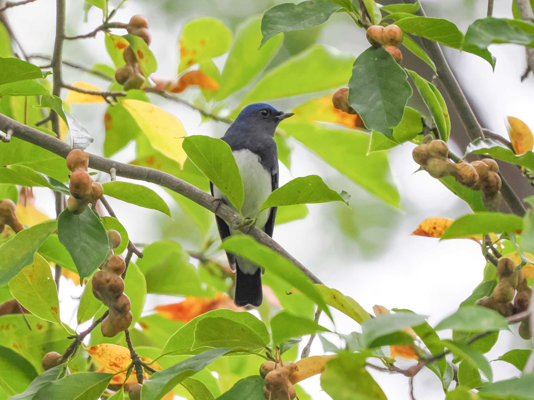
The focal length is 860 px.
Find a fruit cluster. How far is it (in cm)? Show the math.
Pixel: (113, 291)
Opposite edges: (109, 230), (115, 335)
Size in pixels = √((115 - 109)² + (335 - 230)²) = 105 px
Real size ≈ 6.2 cm
Distance from the camera = focal length × real size / size in pixels = 860 × 6.2 / 105 = 50.8 cm
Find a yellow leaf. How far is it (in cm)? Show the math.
Pixel: (117, 361)
Opposite edges: (85, 349), (161, 370)
Size in pixels = √((161 - 85)² + (370 - 349)²) = 79 px
Real size ≈ 5.0 cm
Distance from the camera = focal length × real size / size in pixels = 860 × 5.0 / 79 = 54.4 cm
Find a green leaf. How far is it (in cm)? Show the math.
Pixel: (301, 75)
Opposite edges: (232, 112), (352, 56)
Size in pixels = √((352 - 232)² + (112 - 56)²) = 132 px
Real size ≈ 10.6 cm
Distance from the camera = focal length × real size / size in pixels = 860 × 10.6 / 132 = 69.1 cm
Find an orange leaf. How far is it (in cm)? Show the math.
Pixel: (196, 307)
Opposite edges: (157, 312), (244, 307)
Size in pixels = √((244 - 157)² + (312 - 307)²) = 87 px
Real size ≈ 6.8 cm
Distance from the camera = focal length × real size / size in pixels = 860 × 6.8 / 87 = 67.2 cm
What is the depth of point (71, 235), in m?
0.489
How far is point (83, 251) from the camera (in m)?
0.488
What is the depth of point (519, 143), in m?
0.577
